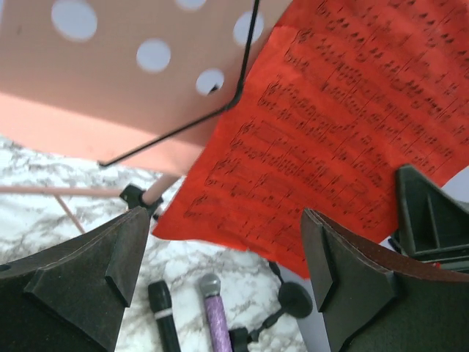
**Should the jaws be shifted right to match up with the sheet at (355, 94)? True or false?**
True

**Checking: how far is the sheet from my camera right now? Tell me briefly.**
It's about 21.4 cm away.

